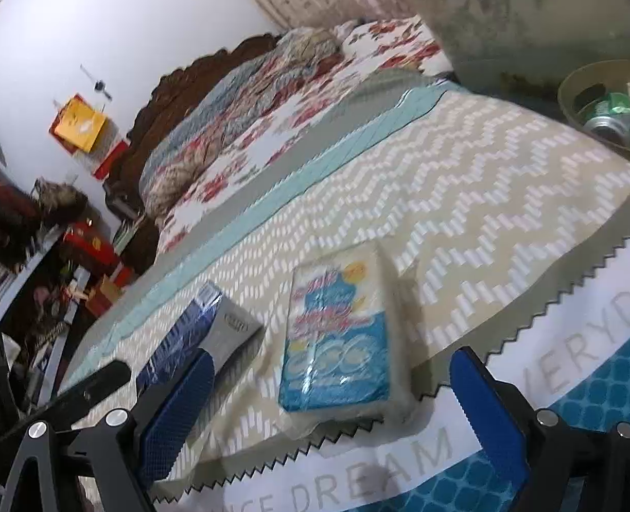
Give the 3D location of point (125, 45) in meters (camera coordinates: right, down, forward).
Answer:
(-1.461, -1.612, 1.697)

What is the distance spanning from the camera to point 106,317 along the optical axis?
678mm

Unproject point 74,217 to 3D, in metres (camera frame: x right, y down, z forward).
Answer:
(-1.801, -0.308, 1.868)

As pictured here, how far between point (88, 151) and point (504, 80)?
2.51 meters

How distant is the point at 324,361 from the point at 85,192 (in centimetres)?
265.1

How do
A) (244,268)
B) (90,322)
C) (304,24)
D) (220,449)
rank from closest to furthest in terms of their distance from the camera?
1. (220,449)
2. (244,268)
3. (90,322)
4. (304,24)

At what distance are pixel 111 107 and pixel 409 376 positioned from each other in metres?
2.62

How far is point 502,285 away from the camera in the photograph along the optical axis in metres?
0.16

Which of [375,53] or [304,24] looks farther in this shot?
[304,24]

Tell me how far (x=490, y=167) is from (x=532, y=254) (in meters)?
0.10

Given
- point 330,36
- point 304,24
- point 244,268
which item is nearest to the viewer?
point 244,268

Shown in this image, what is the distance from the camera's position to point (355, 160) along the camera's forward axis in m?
0.37

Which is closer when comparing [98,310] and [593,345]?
[593,345]

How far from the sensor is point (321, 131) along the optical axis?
53.6cm

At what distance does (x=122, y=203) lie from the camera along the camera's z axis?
2097 millimetres

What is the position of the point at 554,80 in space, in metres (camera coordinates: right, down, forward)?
(0.348, -0.268, 0.315)

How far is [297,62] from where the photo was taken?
1.38 m

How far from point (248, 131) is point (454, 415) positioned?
146.0cm

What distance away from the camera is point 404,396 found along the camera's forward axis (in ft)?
0.45

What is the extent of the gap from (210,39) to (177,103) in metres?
0.58

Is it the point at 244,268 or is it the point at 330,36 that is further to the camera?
the point at 330,36

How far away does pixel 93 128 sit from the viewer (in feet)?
5.91

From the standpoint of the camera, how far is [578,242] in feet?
0.45
